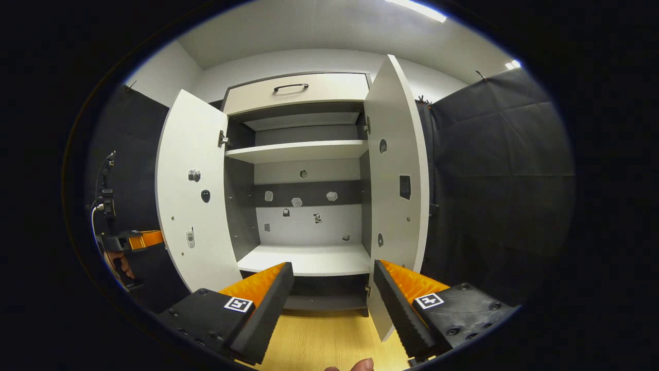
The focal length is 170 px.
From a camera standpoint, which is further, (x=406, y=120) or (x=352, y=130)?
(x=352, y=130)

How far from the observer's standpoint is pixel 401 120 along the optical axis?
9.00 inches

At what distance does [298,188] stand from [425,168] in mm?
605

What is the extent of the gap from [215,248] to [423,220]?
0.484m

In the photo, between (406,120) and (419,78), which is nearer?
(406,120)

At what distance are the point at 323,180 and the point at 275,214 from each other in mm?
287

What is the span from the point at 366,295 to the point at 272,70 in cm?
164.7

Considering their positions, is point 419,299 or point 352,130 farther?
point 352,130

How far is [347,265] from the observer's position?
1.643 feet

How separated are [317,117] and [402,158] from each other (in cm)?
46.5

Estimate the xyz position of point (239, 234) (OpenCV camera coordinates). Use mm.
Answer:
(-340, 189, 530)

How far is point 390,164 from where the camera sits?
0.304m

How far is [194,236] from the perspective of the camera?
268mm

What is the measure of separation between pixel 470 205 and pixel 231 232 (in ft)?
3.730

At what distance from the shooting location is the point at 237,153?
44.9 cm

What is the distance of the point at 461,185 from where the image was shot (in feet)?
2.469

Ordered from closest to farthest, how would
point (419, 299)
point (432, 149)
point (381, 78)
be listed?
point (419, 299) < point (381, 78) < point (432, 149)

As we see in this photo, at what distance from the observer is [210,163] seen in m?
0.358

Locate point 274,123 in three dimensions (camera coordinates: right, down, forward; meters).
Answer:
(-0.232, -0.311, 0.607)

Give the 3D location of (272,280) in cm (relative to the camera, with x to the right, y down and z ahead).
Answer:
(-4.7, 8.4, 10.9)

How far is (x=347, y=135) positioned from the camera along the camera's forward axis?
0.731m

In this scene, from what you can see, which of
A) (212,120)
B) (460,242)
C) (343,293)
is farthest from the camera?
(460,242)

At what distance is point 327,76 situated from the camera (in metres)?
0.437
